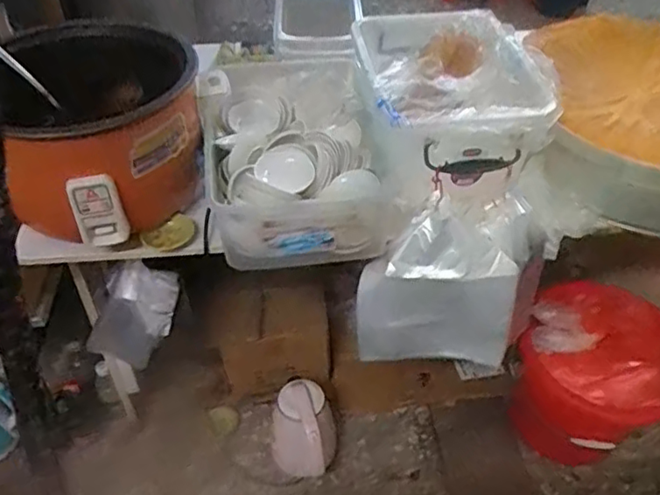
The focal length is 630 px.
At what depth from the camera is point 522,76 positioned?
0.97 meters

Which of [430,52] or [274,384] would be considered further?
[274,384]

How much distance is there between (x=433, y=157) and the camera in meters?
0.94

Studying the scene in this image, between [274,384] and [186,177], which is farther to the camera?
[274,384]

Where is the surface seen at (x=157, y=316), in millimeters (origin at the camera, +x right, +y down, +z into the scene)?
(-328, 131, 1192)

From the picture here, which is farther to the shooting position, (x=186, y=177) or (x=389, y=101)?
(x=186, y=177)

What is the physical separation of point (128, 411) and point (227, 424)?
26.3 cm

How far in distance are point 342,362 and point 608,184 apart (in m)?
0.93

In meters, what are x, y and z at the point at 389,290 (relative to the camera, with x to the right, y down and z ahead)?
(0.098, 0.072, 1.040)

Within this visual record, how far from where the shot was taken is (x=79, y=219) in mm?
926

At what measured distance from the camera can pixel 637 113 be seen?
3.694 ft

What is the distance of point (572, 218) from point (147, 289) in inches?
30.73

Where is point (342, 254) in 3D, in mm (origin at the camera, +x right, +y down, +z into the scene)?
(20, 12, 988)

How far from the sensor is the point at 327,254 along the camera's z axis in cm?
96.8

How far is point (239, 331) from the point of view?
5.278 feet

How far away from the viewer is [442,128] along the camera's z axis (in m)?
0.91

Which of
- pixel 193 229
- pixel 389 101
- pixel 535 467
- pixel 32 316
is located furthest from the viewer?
pixel 535 467

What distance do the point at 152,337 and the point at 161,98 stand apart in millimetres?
550

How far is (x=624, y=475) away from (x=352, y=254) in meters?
1.07

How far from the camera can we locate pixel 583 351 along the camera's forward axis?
139.9 centimetres

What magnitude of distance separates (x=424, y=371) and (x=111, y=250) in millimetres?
1011

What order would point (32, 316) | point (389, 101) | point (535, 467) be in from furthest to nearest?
point (535, 467), point (32, 316), point (389, 101)

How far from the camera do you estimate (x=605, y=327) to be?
1.38 m
